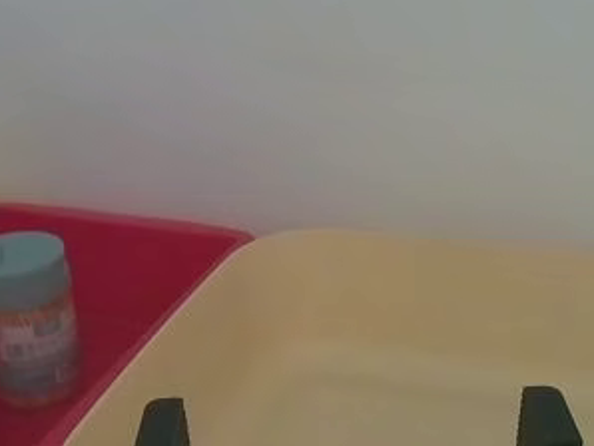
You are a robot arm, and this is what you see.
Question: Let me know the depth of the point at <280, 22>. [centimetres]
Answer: 42.2 cm.

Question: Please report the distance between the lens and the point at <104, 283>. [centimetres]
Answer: 47.0 cm.

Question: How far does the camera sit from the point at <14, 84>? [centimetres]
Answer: 49.7 cm.

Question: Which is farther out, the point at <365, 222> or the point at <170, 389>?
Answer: The point at <365, 222>.

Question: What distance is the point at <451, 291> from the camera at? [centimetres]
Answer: 40.1 cm.

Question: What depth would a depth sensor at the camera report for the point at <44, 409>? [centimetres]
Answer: 39.7 cm.

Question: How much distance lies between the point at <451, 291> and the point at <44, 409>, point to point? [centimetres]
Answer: 21.6 cm.

